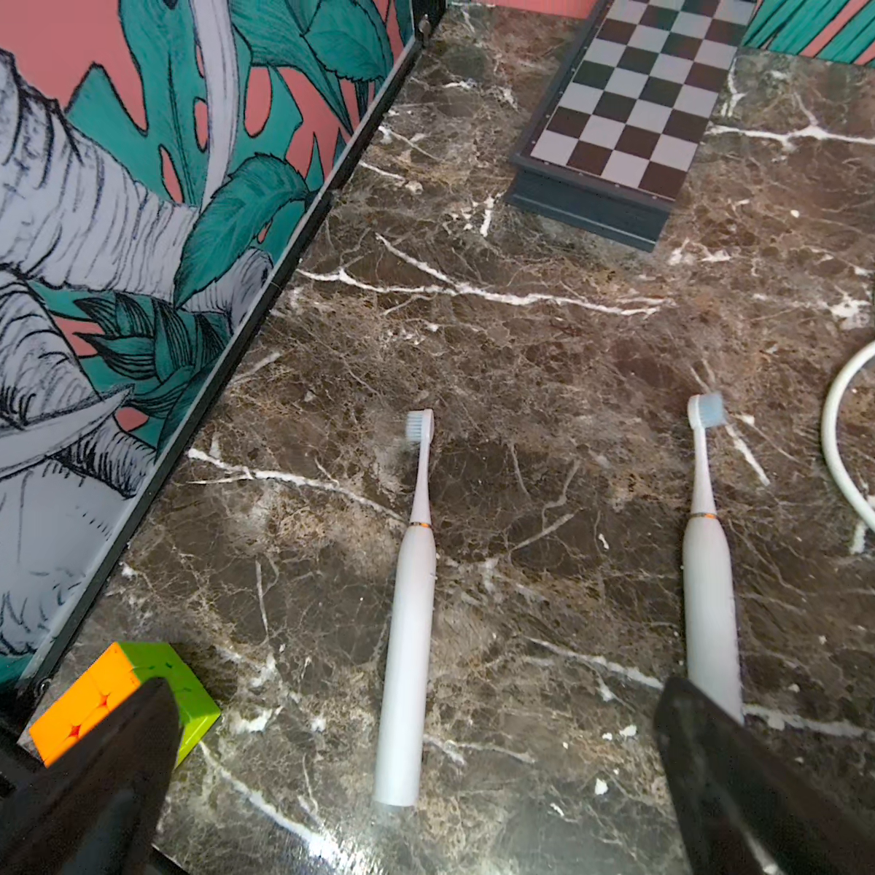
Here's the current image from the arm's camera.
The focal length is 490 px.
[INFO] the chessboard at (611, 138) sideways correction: 15 centimetres right
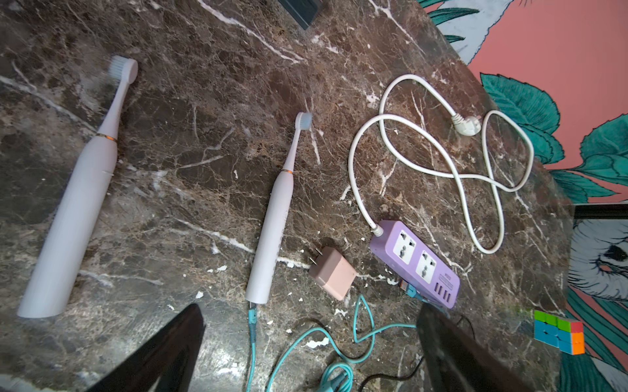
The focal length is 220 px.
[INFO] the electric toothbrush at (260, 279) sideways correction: 5 centimetres left
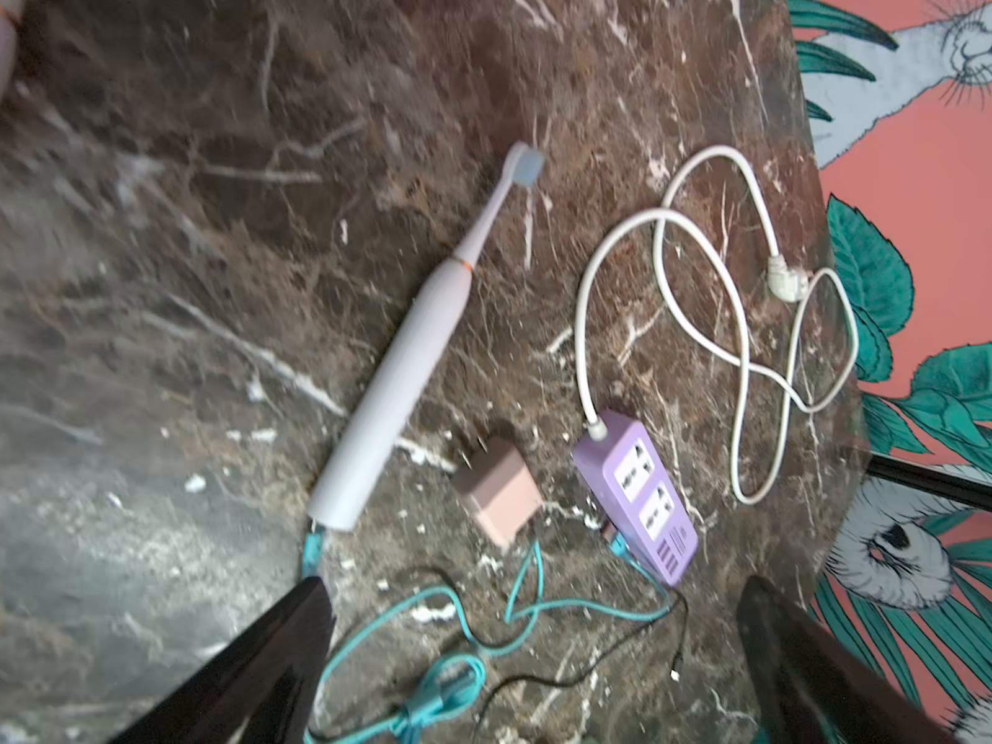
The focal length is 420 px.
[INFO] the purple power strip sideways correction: 7 centimetres right
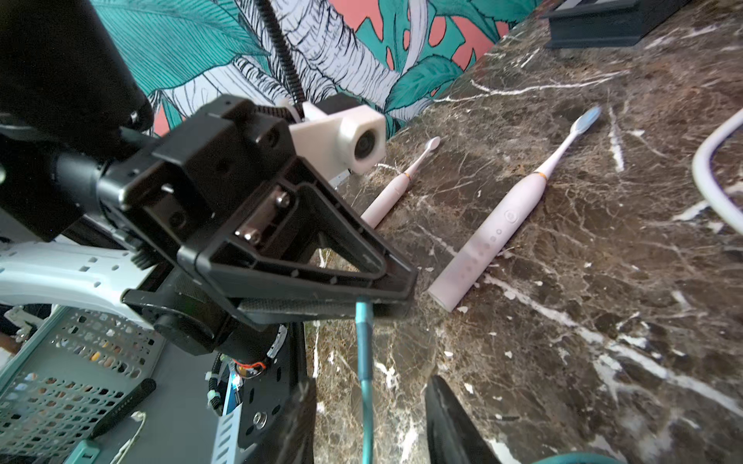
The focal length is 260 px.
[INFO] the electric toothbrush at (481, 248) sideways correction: 9 centimetres right
